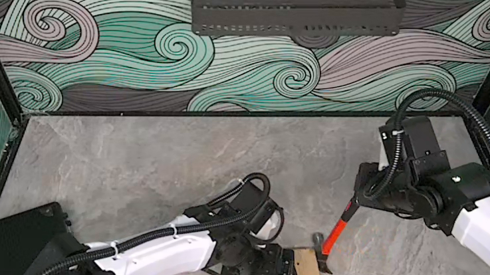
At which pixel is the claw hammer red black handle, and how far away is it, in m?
(324, 247), 0.941 m
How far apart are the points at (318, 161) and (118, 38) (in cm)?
54.7
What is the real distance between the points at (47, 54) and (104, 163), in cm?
29.4
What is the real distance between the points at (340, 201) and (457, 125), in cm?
40.3
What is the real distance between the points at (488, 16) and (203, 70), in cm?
65.1
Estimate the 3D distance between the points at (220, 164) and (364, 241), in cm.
36.6
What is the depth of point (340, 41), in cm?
112.4
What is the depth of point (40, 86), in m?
1.22
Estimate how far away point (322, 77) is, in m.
1.20
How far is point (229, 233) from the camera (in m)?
0.65
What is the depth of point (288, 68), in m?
1.18
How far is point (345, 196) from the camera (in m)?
1.08
